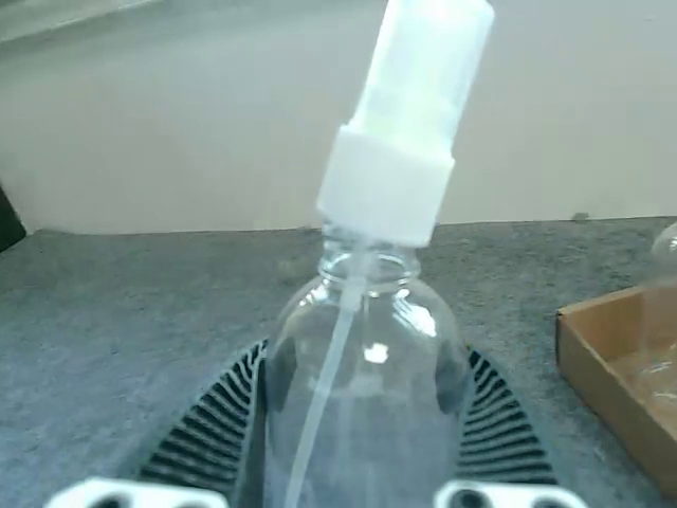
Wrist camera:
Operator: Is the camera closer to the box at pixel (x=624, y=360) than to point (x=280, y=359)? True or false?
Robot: false
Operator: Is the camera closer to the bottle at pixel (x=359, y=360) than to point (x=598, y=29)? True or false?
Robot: true
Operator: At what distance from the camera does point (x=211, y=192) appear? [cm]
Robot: 53.0
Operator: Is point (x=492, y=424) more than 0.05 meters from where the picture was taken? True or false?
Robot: true
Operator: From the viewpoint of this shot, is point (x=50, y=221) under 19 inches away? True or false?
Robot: false
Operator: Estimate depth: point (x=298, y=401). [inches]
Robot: 3.7
